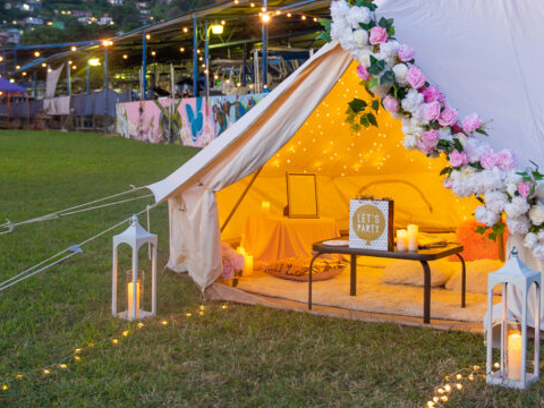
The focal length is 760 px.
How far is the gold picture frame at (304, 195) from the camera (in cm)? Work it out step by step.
Edge pixels: (302, 173), (302, 218)
Actual size ≈ 38.3 cm
Size in pixels = 218 − 173 = 45 px
Depth = focal length × actual size / size in pixels = 760 × 38.3 / 45 = 646.8 cm
